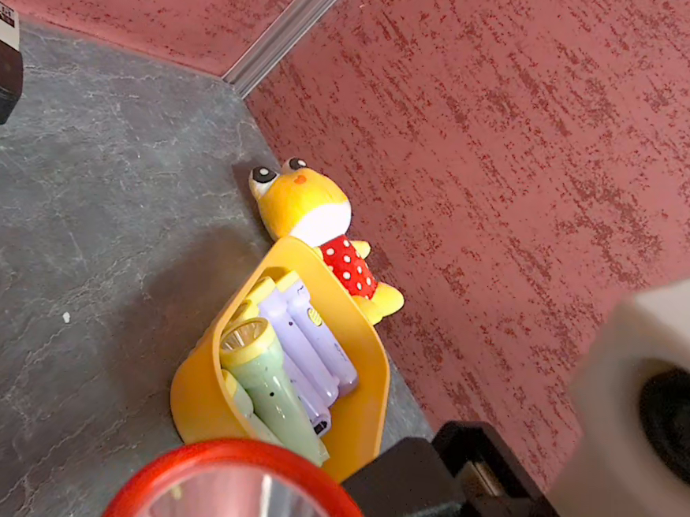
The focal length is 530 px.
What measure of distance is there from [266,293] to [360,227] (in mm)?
350

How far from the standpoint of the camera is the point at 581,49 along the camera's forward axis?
678mm

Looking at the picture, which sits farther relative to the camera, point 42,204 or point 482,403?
point 482,403

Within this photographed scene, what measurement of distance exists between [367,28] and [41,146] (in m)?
0.51

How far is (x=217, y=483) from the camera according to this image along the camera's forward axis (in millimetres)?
82

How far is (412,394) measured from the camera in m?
0.72

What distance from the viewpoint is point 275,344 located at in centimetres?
38.8

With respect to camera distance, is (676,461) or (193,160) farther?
(193,160)

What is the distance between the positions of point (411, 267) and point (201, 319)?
1.290ft

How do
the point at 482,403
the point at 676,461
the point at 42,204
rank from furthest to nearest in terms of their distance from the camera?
the point at 482,403
the point at 42,204
the point at 676,461

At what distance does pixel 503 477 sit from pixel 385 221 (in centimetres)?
63.5

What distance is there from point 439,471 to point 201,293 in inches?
13.97

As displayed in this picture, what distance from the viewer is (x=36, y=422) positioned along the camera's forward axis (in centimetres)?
27.4

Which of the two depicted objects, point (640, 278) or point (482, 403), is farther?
point (482, 403)

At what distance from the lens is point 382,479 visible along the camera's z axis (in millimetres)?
138

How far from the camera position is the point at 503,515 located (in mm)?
138

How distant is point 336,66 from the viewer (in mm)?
786

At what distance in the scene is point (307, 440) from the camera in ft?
1.33

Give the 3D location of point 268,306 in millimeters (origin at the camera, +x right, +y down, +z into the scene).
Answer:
(-69, 39, 458)

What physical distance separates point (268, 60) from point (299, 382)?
1.729 ft

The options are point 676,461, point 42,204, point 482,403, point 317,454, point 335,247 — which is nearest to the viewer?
point 676,461

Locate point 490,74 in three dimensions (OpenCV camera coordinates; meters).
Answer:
(0.171, -0.214, 0.714)

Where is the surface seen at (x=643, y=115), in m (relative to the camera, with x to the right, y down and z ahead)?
(0.313, -0.147, 0.665)
